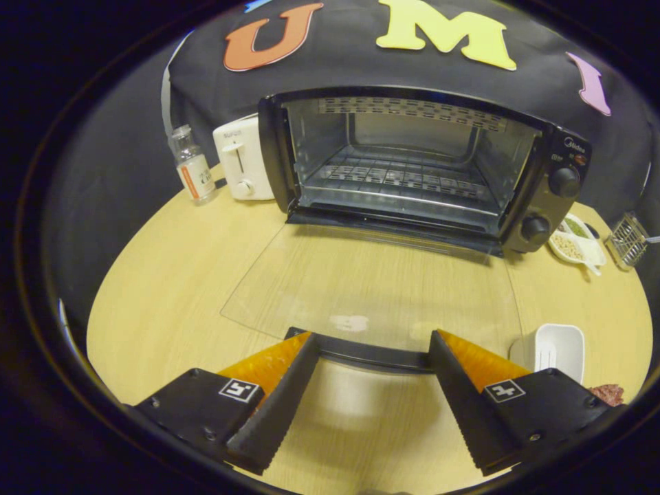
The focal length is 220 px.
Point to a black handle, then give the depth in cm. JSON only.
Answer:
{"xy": [374, 355], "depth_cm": 14.3}

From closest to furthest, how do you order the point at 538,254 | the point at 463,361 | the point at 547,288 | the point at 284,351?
the point at 463,361
the point at 284,351
the point at 547,288
the point at 538,254

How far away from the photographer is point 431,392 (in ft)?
0.40

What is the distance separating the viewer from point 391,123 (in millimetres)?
333

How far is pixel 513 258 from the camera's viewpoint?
0.21 m

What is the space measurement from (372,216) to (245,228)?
191 mm

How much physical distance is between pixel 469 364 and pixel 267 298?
0.19 m

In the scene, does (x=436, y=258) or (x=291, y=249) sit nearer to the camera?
(x=436, y=258)

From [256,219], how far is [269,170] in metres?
0.12

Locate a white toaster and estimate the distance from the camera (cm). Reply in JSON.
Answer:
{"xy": [240, 167], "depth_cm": 30.3}

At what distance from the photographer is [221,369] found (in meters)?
0.16

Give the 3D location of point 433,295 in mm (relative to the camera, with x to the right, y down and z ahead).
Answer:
(100, 55, 195)

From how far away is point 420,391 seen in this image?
0.413 feet

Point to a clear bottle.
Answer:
[193, 163]

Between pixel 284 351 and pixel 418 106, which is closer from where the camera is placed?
pixel 284 351

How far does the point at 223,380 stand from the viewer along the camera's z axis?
0.238 feet

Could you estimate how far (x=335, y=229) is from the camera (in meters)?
0.29

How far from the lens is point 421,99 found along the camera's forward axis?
0.437ft

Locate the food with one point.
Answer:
(610, 394)

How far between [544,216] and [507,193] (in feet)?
0.17

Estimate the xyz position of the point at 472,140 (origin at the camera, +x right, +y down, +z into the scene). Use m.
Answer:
(0.241, -0.226, 0.289)

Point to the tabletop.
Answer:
(164, 303)

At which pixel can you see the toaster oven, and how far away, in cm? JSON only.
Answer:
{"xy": [421, 166], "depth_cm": 32.6}
